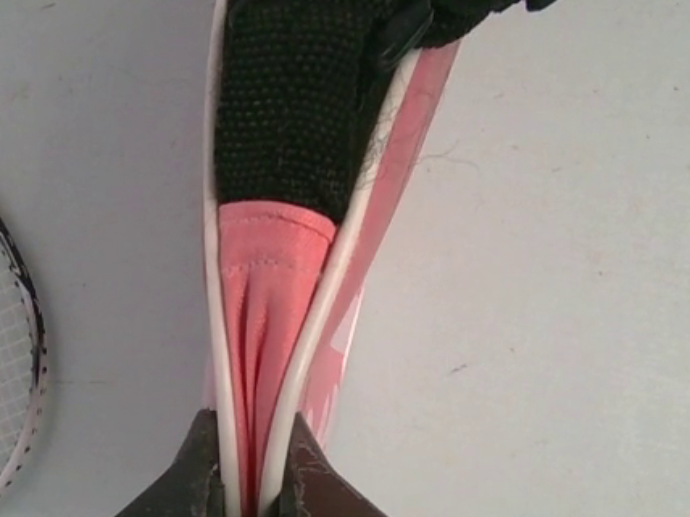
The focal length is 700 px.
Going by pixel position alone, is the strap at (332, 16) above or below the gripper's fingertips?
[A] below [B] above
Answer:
[B] above
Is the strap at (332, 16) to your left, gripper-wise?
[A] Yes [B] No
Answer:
[B] No
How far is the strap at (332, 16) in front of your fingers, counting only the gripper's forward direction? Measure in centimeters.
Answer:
1.2 cm
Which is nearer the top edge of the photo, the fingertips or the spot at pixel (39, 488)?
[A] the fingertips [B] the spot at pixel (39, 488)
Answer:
[A] the fingertips
